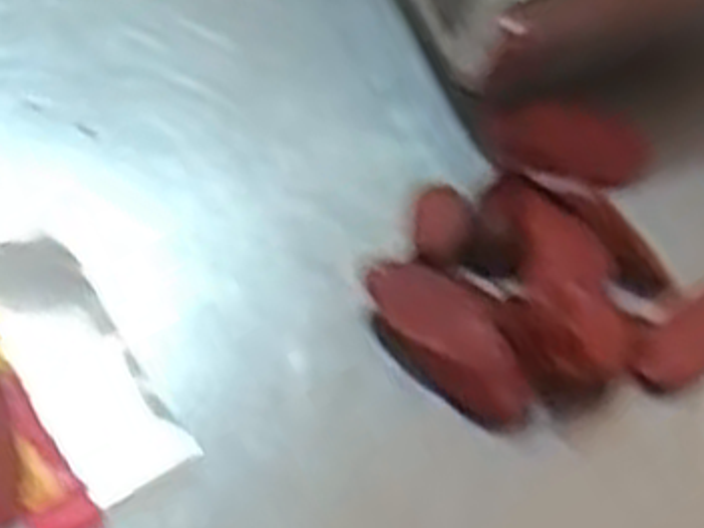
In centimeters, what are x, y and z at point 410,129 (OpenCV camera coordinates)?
(3.2, -7.3, 84.6)

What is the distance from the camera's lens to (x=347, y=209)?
0.816 meters

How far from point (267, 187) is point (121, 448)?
0.560 feet

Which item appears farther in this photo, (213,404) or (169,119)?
(169,119)

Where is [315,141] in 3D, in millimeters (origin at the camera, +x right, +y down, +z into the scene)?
(-20, -66, 836)

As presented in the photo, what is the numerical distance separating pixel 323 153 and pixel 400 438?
0.174 metres

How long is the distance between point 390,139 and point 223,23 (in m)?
0.115

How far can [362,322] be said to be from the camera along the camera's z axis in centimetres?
78.6

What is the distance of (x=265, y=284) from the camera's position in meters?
0.791

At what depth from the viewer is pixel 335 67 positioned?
859mm

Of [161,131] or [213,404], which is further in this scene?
[161,131]

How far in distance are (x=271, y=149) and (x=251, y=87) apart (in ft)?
0.128

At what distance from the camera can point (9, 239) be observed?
773 millimetres

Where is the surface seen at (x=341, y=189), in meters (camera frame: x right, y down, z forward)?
(-0.005, -0.039, 0.821)

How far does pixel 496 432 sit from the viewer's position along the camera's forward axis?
745 mm

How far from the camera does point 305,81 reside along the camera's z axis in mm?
851

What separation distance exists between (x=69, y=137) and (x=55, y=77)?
39mm

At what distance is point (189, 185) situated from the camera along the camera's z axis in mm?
816

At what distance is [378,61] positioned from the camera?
863 millimetres

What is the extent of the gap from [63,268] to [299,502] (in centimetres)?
16.6
